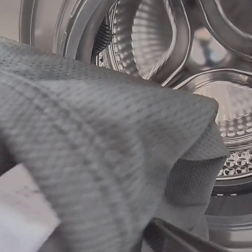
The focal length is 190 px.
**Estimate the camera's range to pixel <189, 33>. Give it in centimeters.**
39.4 cm or so.

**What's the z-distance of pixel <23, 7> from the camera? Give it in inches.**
Somewhere near 7.3 in.

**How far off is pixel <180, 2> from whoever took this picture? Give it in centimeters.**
I'd estimate 36.8 cm.

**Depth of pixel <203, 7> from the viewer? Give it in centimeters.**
I'd estimate 35.5 cm.

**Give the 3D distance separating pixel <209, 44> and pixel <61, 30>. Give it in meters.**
About 0.326 m apart.

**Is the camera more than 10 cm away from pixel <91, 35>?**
Yes

